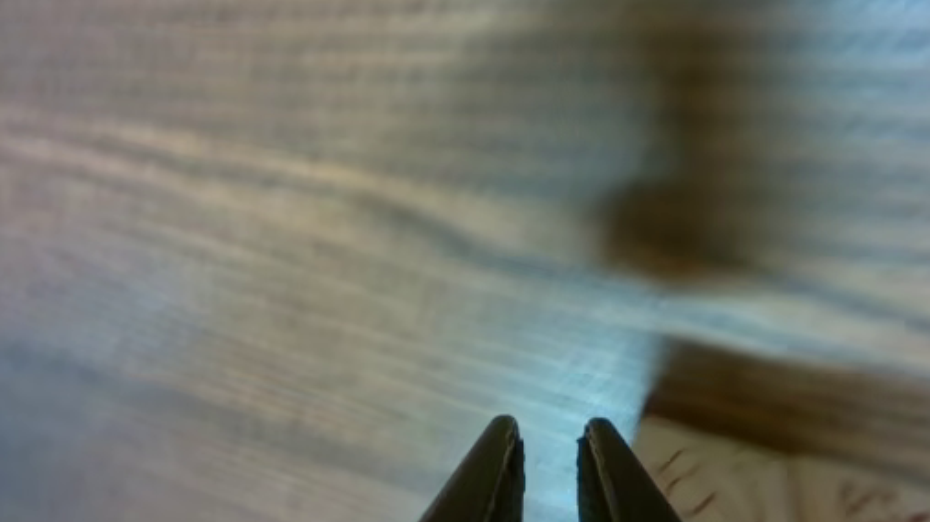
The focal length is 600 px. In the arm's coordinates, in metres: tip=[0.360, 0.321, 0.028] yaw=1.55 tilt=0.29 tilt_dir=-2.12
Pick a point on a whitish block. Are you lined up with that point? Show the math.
Whitish block: pixel (875, 519)
Where the gripper would land: (587, 352)
Offset right in the picture ≈ 0.056 m
Offset up in the picture ≈ -0.019 m
Picture right, in the arm's axes = (cos(yaw), sin(yaw)) = (cos(1.55), sin(1.55)) = (0.021, 1.000)
Picture up, in the arm's axes = (-sin(yaw), cos(yaw)) = (-1.000, 0.021)
Move = offset right · picture right + offset up · picture up = 0.056 · (0.021, 1.000) + (-0.019) · (-1.000, 0.021) = (0.020, 0.056) m
Target = tip + move = (0.360, 0.321) + (0.020, 0.056) = (0.380, 0.377) m
Length of the move = √(0.020² + 0.056²) = 0.059 m
Lined up (within 0.02 m)? 0.059 ≥ 0.02, so no
